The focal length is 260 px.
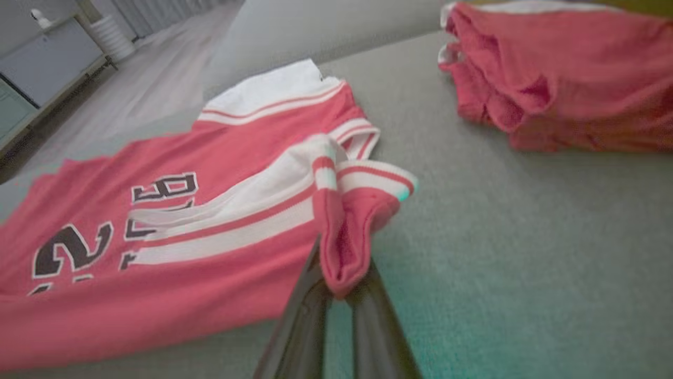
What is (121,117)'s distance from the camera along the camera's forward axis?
151.8 cm

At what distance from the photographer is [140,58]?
236.6 cm

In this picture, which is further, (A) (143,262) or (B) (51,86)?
(B) (51,86)

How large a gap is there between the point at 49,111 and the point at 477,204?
9.875 feet

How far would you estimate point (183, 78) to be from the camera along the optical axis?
1.628 meters

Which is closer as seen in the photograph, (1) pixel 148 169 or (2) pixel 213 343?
(2) pixel 213 343

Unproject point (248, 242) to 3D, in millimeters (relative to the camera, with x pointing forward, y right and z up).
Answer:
(140, -48, -17)

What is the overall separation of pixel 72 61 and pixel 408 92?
9.667ft

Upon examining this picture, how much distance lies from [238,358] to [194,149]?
181 mm

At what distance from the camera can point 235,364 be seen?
130mm

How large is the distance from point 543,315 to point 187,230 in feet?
0.643

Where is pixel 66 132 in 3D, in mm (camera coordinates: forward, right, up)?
(1653, -1818, 519)

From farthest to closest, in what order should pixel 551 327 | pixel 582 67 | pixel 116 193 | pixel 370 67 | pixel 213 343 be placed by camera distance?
pixel 370 67 → pixel 116 193 → pixel 582 67 → pixel 213 343 → pixel 551 327

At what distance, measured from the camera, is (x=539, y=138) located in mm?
144

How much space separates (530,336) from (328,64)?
1.080ft

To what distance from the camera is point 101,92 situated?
2.022 m

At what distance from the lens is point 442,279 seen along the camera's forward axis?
12.9 cm

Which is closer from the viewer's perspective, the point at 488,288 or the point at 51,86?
the point at 488,288

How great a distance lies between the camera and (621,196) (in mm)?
130

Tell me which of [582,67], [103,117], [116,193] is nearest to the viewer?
[582,67]

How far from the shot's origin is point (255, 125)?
0.231 metres

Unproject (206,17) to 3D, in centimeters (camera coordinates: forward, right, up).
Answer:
(270.5, -140.2, 207.4)

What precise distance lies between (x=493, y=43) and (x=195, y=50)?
7.985 ft
